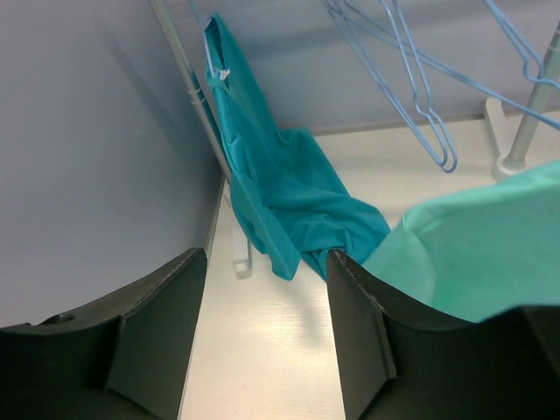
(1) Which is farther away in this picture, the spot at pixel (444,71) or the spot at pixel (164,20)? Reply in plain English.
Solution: The spot at pixel (444,71) is further away.
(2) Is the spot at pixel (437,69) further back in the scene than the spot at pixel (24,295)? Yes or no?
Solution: Yes
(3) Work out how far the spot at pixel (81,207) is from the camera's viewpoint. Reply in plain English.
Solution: 15.9 in, roughly.
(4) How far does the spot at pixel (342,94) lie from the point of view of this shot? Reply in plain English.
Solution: 28.8 in or so.
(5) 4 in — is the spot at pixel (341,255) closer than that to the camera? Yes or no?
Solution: No
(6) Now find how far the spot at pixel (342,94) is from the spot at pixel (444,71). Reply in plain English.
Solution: About 7.9 in.
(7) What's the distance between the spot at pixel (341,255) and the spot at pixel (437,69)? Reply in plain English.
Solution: Around 26.7 in.
